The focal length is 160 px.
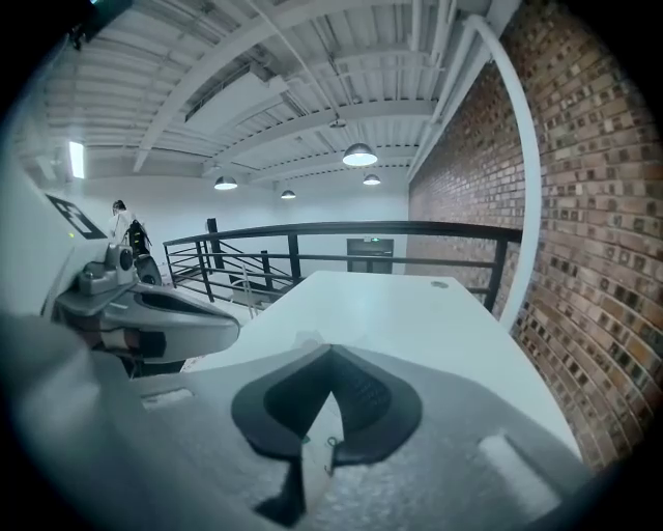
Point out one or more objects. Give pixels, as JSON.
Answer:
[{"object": "wet wipe", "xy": [323, 426]}]

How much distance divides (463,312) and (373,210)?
5.941 m

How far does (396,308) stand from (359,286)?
0.165 meters

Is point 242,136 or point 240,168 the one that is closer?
point 242,136

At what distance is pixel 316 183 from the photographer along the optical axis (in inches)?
230.78

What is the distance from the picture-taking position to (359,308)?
0.396m

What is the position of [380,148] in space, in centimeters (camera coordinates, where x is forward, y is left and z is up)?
(354.3, -130.2, 320.5)

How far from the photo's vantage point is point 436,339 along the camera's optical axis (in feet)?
0.855

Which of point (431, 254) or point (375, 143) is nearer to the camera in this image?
point (431, 254)

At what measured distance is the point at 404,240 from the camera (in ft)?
19.481

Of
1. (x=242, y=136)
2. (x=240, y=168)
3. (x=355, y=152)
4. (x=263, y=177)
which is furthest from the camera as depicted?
(x=263, y=177)

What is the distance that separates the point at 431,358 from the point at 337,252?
21.388 feet

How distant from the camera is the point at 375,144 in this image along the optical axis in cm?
338.0

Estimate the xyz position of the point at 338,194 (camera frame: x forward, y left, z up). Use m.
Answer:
(5.785, -0.219, 2.845)

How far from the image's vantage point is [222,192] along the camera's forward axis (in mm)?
3972

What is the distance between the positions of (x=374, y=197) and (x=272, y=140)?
4.138 metres

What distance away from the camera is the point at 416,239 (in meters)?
4.006

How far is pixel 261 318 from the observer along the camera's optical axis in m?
0.359
